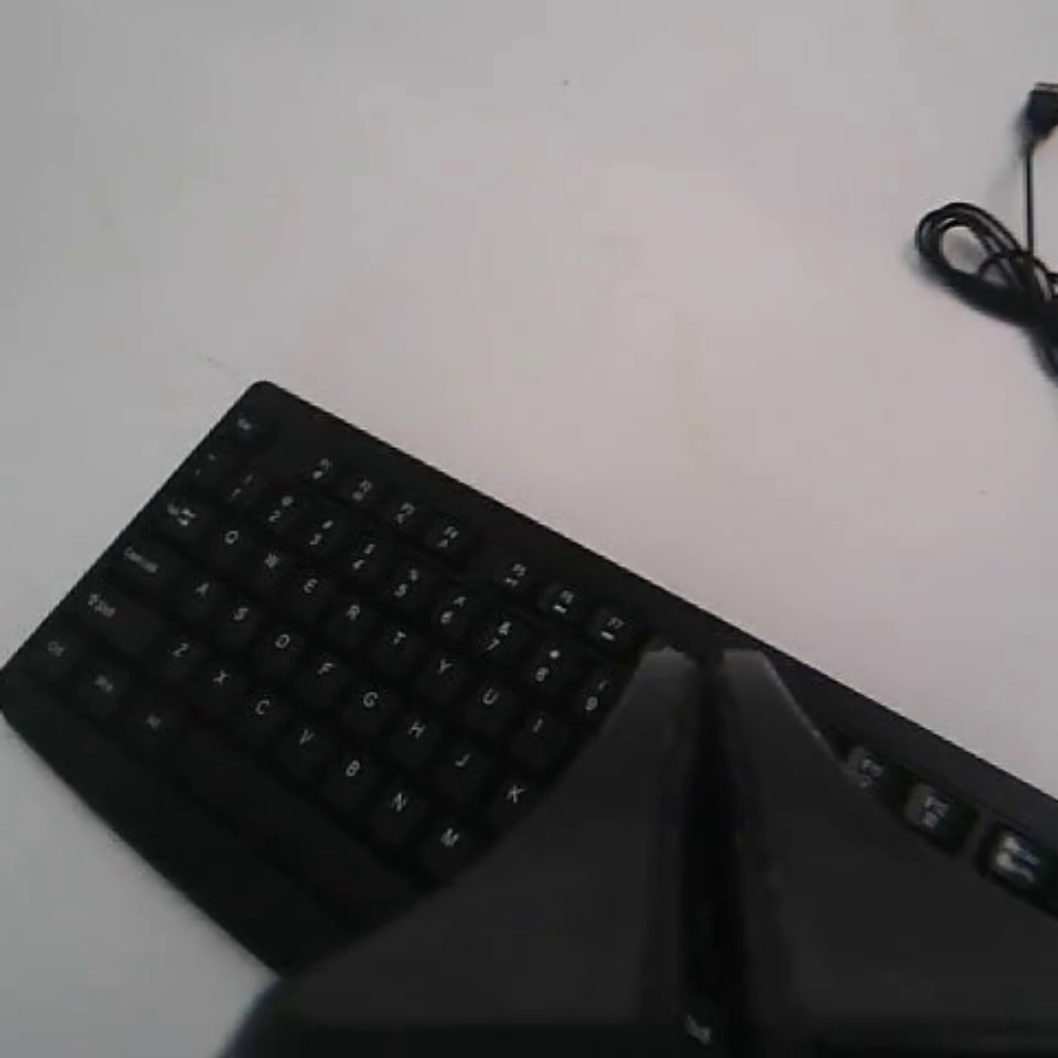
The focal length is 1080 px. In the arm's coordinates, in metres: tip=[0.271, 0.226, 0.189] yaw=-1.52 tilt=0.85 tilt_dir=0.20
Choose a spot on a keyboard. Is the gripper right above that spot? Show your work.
Keyboard: at (318, 682)
Going straight down, the gripper lands at: (792, 948)
Offset right in the image ≈ -0.141 m
Offset up in the image ≈ 0.073 m
Image right, in the arm's axes = (cos(yaw), sin(yaw)) = (cos(-1.52), sin(-1.52)) = (0.051, -0.999)
Image up, in the arm's axes = (-sin(yaw), cos(yaw)) = (0.999, 0.051)
Move = offset right × image right + offset up × image up = -0.141 × (0.051, -0.999) + 0.073 × (0.999, 0.051) = (0.066, 0.145) m
New position = tip + move = (0.271, 0.226) + (0.066, 0.145) = (0.337, 0.371) m
Length of the move = √(0.066² + 0.145²) = 0.159 m
Lined up (within 0.02 m)? 0.159 ≥ 0.02, so no
